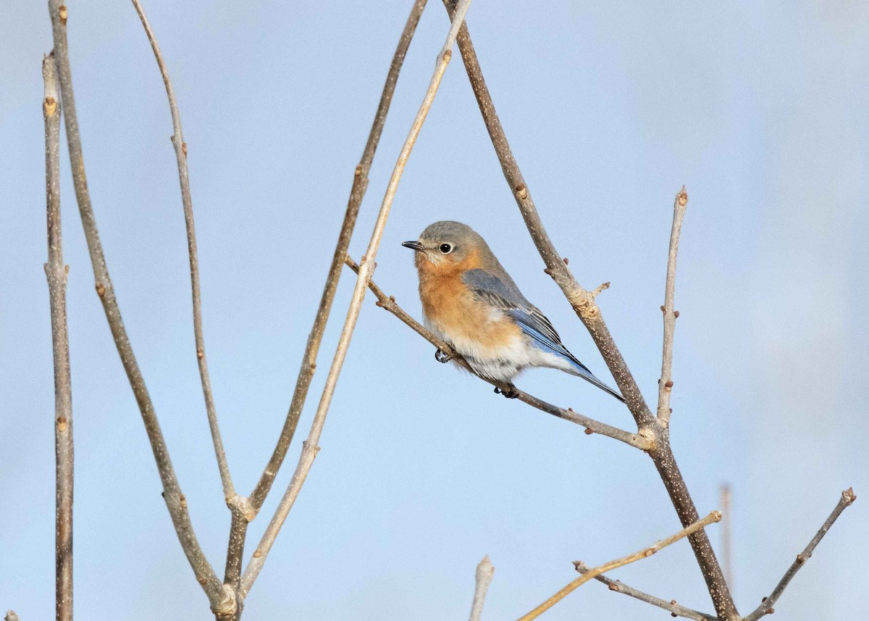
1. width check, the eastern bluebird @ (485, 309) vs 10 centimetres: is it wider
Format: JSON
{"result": false}
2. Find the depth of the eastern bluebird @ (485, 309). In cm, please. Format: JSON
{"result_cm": 80.8}
